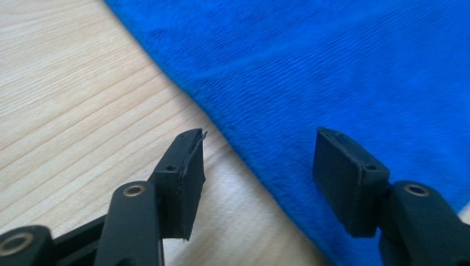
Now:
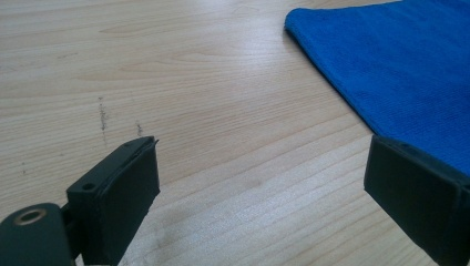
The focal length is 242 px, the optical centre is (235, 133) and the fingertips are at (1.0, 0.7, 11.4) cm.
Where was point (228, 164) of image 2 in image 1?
out of view
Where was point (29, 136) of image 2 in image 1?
out of view
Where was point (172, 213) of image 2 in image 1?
out of view
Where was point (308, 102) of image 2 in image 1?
[98, 64]
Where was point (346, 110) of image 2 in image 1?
[145, 62]
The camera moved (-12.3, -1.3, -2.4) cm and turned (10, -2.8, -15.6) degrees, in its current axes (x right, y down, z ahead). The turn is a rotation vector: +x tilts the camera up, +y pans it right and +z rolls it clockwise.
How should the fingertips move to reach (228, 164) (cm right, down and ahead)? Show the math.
Same point in image 1: out of view, so can't triangulate
Depth: about 14.7 cm
Right of the camera = (x - centre x) * depth / focal length = (228 - 235) * 14.7 / 242 = -0.4 cm
Down from the camera = (y - centre y) * depth / focal length = (164 - 133) * 14.7 / 242 = 1.9 cm
From the fingertips = (right, down, depth) - fingertips = (-0.4, 1.9, 14.7) - (1.0, 0.7, 11.4) = (-1.4, 1.2, 3.3) cm
Between the fingers? no
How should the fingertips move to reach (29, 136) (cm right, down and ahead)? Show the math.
Same point in image 1: out of view, so can't triangulate
Depth: about 14.5 cm
Right of the camera: about -12.5 cm
Down from the camera: about 0.2 cm
From the fingertips = (right, down, depth) - fingertips = (-12.5, 0.2, 14.5) - (1.0, 0.7, 11.4) = (-13.5, -0.5, 3.1) cm
Between the fingers? no
